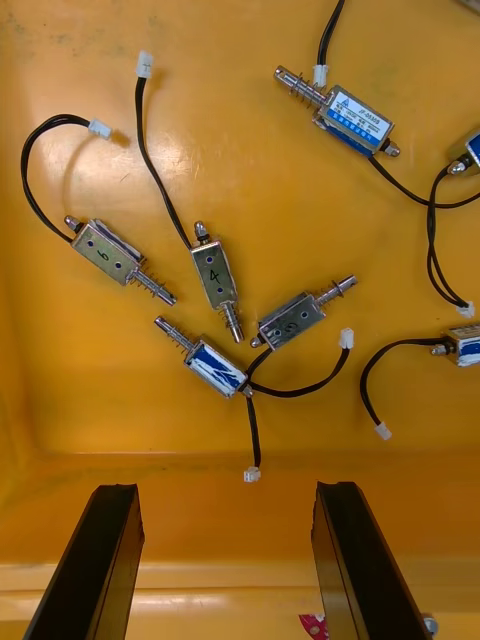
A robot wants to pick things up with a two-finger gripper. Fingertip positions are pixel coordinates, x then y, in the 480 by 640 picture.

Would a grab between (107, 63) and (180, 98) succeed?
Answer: Yes

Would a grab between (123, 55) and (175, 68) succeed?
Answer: Yes

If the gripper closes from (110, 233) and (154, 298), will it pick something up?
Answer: No

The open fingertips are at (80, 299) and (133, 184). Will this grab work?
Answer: Yes

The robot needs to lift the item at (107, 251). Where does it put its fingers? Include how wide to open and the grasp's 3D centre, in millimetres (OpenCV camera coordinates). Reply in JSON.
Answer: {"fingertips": [[110, 294], [156, 237]], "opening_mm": 36, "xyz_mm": [-46, -21, 187]}

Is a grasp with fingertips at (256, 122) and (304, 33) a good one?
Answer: Yes

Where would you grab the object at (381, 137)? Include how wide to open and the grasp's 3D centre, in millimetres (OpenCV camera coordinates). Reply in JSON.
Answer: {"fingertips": [[329, 169], [385, 90]], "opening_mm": 39, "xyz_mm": [55, -78, 170]}

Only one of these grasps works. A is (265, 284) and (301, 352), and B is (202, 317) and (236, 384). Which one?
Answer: A

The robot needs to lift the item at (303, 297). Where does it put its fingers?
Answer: [[285, 279], [312, 339]]

